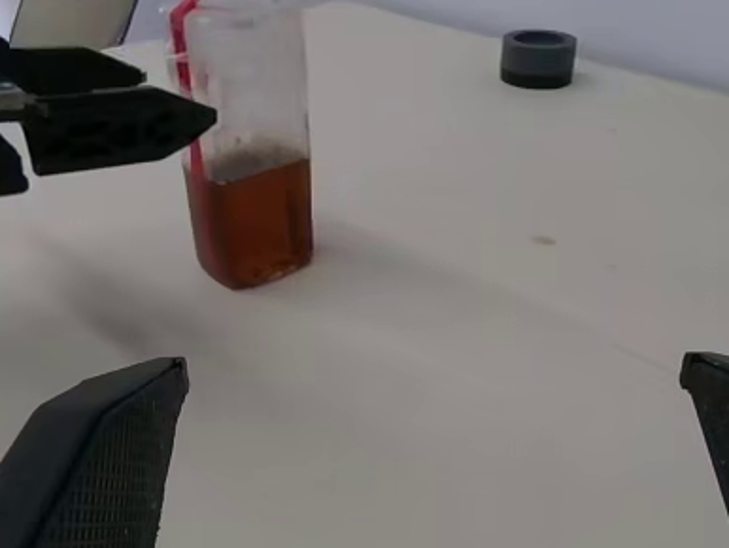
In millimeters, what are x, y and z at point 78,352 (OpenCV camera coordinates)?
(-128, 35, 331)

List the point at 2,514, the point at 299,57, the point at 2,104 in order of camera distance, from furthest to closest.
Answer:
the point at 299,57 > the point at 2,104 > the point at 2,514

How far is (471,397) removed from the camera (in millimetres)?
300

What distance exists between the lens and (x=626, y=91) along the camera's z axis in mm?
648

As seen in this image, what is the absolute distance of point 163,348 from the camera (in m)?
0.334

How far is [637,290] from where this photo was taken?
0.370m

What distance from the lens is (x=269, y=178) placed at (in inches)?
14.07

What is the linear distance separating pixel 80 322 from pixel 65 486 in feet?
1.006

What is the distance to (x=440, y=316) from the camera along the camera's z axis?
352 millimetres

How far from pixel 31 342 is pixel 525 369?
222 millimetres

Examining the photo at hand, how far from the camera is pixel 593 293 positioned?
367 mm

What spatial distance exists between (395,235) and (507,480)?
190 millimetres

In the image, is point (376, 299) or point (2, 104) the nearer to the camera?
point (2, 104)

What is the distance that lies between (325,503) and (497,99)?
45.8 cm

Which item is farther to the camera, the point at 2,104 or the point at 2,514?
the point at 2,104

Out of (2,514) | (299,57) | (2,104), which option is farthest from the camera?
(299,57)

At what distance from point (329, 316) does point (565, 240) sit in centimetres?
14.6

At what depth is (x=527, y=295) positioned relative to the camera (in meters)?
0.366

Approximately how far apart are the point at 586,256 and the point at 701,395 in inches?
12.22

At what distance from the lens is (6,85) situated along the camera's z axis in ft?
0.918

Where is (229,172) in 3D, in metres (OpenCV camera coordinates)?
(-0.061, -0.045, 0.342)

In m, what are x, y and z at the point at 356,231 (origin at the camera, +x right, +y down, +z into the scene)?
(-0.005, -0.023, 0.428)
